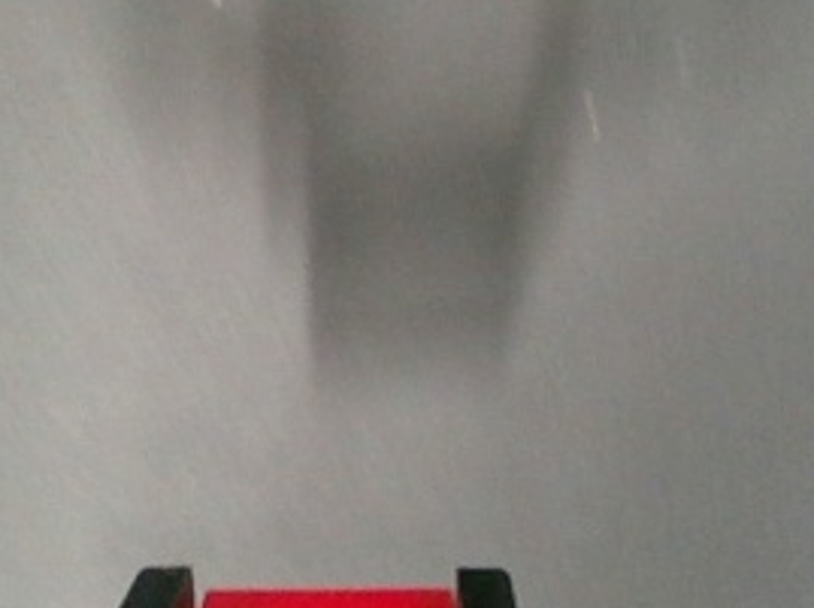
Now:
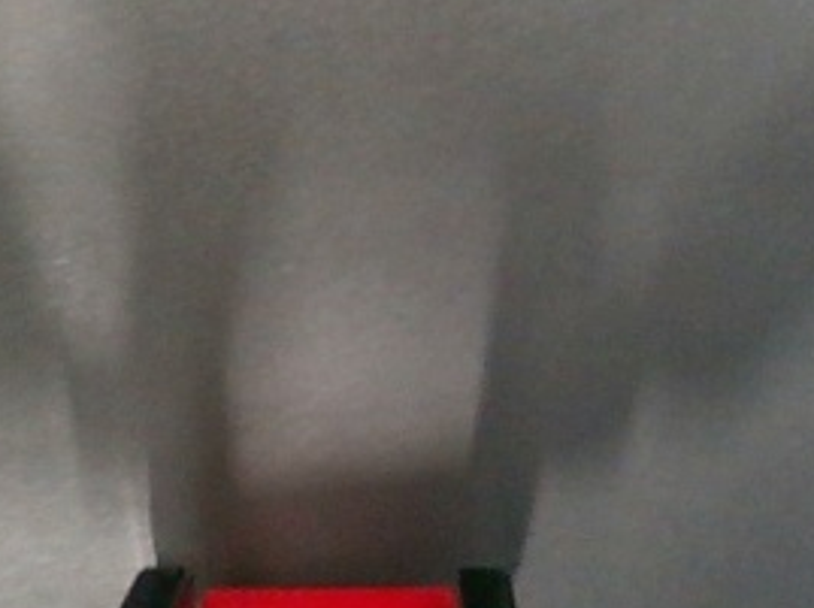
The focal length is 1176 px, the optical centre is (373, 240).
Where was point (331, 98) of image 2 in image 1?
[681, 558]
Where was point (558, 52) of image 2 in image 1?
[813, 535]
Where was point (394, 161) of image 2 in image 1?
[712, 589]
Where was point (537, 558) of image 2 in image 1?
out of view
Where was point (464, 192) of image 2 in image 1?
[749, 603]
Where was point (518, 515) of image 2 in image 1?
out of view
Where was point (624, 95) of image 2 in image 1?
out of view
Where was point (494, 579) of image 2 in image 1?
on the gripper
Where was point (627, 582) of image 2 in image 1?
out of view
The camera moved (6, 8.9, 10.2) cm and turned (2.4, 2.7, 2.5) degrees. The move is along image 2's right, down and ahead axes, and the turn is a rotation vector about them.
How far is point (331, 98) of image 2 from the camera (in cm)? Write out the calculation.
In image 1: (681, 558)
Lens distortion: small
With the camera's turn undone = (681, 558) rotated by (-2.4, -2.7, -2.5) degrees = (640, 595)
Disparity in y = 595 - 98 = 497 px
Pixels from centre = 595 - 240 = 355 px
Depth = (focal length * move down - pixels from centre * move ahead) / disparity = (1176 * 8.9 - 355 * 10.2) / 497 = (10466.4 - 3621) / 497 = 6845.4 / 497 = 13.8 cm
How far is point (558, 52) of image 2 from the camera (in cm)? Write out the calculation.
In image 1: (813, 535)
Lens distortion: small
With the camera's turn undone = (813, 535) rotated by (-2.4, -2.7, -2.5) degrees = (769, 564)
Disparity in y = 564 - 52 = 512 px
Pixels from centre = 564 - 240 = 324 px
Depth = (focal length * move down - pixels from centre * move ahead) / disparity = (1176 * 8.9 - 324 * 10.2) / 512 = (10466.4 - 3304.8) / 512 = 7161.6 / 512 = 14.0 cm
